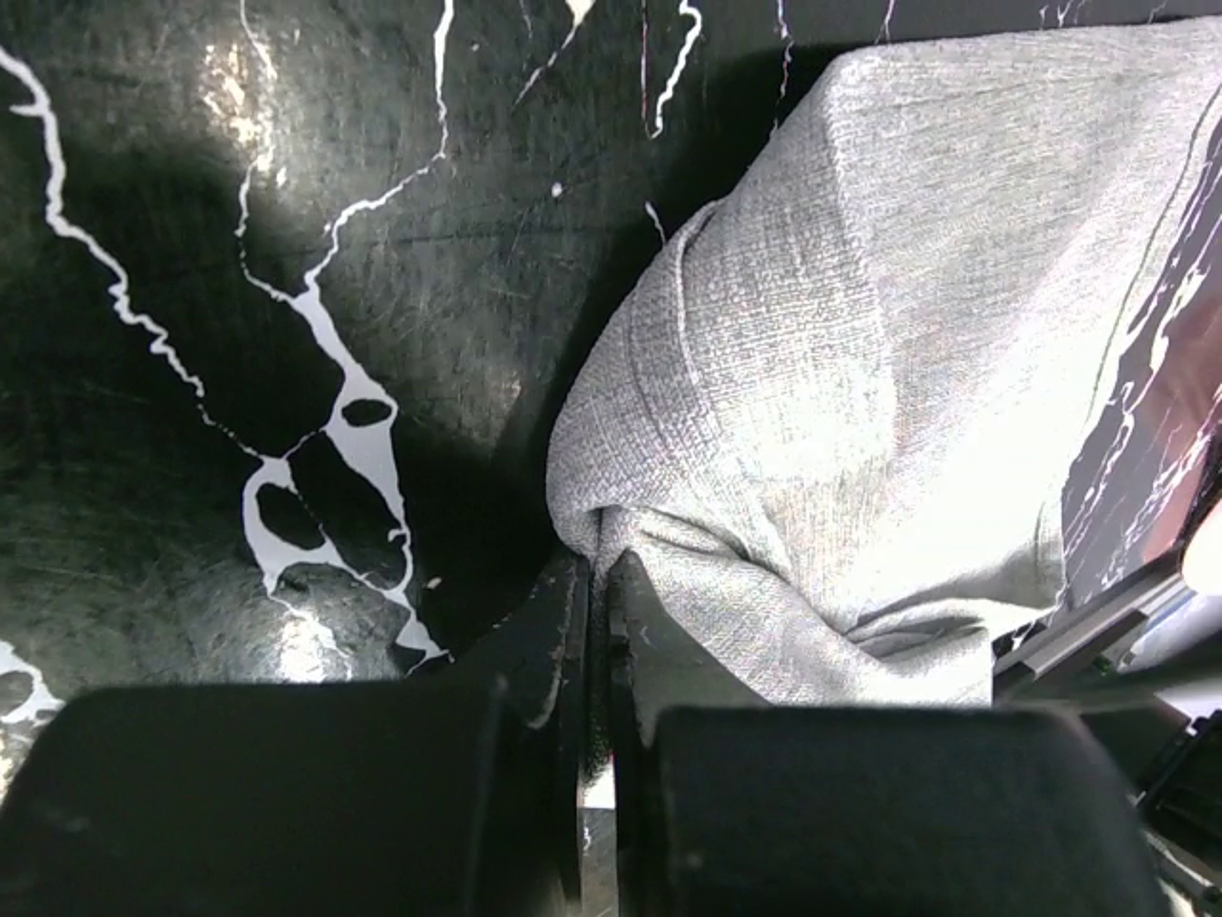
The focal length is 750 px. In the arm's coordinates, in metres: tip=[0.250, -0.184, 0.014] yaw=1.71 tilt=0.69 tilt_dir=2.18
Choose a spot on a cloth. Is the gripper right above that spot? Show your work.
Cloth: pixel (829, 415)
Going straight down, the gripper lands at: (585, 544)
Error right in the picture ~ 0.039 m
Error up in the picture ~ 0.030 m
Picture right, in the arm's axes = (cos(yaw), sin(yaw)) = (cos(1.71), sin(1.71)) = (-0.139, 0.990)
Picture up, in the arm's axes = (-sin(yaw), cos(yaw)) = (-0.990, -0.139)
Move = error right * picture right + error up * picture up = 0.039 * (-0.139, 0.990) + 0.030 * (-0.990, -0.139) = (-0.035, 0.034) m
Target = tip + move = (0.250, -0.184) + (-0.035, 0.034) = (0.215, -0.150) m
Distance to move = sqrt((-0.035)**2 + 0.034**2) = 0.049 m
Lined up (within 0.02 m)? 0.049 >= 0.02, so no
